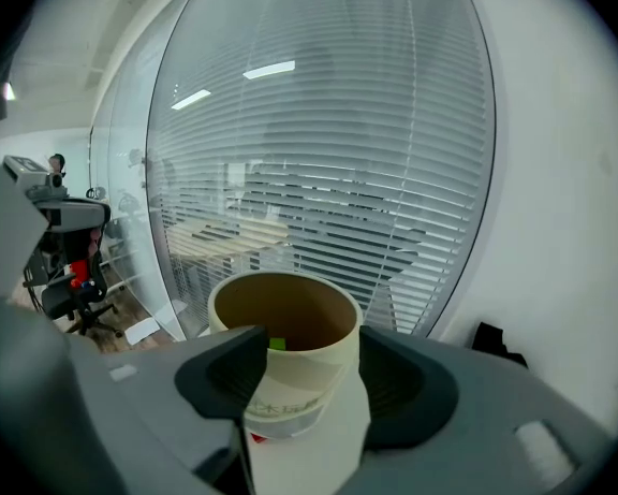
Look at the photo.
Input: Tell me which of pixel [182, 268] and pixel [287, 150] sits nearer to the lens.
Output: pixel [287, 150]
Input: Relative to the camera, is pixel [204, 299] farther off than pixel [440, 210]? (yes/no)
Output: yes
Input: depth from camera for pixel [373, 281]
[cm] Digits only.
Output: 35.3
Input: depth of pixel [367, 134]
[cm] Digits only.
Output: 26.9
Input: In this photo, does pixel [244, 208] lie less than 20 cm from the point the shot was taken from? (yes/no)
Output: no
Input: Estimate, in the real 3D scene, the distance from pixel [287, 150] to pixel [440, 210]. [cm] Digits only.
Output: 34.9
